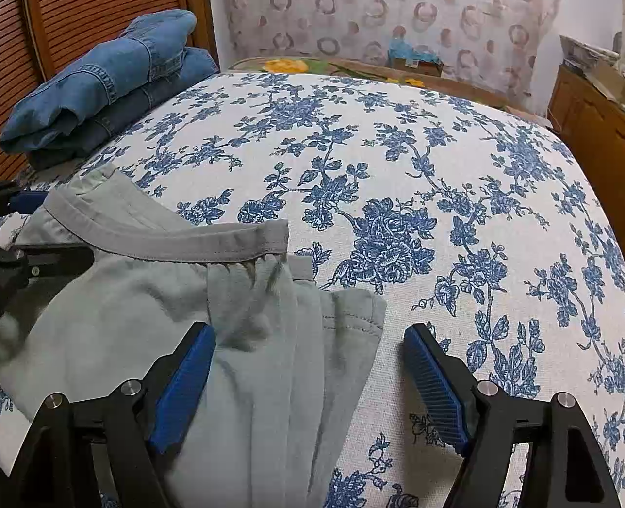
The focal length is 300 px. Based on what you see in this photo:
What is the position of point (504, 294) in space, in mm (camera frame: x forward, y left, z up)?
(136, -101, -21)

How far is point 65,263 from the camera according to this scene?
11.3cm

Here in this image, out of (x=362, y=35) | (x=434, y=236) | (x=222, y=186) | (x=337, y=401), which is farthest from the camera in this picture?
(x=362, y=35)

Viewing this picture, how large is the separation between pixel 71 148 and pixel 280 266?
0.281 meters

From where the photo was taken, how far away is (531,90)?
135.3 centimetres

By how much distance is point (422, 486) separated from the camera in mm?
84

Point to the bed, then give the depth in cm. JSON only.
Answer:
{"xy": [408, 161], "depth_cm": 20.9}

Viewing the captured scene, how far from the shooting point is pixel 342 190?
18.6cm

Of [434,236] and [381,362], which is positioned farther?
[434,236]

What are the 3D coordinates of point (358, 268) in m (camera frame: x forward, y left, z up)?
(0.149, -0.023, -0.007)

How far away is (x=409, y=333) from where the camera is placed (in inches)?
4.32

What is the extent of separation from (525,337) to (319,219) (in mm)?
129

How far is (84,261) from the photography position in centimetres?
12.3

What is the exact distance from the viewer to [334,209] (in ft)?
0.575

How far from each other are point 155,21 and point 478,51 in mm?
1861

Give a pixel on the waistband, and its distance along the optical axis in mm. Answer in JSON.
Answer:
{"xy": [195, 244], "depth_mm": 140}

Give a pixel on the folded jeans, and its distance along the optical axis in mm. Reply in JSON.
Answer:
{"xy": [112, 78], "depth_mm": 212}

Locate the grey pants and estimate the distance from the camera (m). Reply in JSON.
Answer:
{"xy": [176, 306], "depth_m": 0.123}

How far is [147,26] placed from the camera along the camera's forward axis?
25.6 centimetres

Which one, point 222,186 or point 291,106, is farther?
point 291,106

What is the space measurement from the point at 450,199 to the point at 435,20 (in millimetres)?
1877
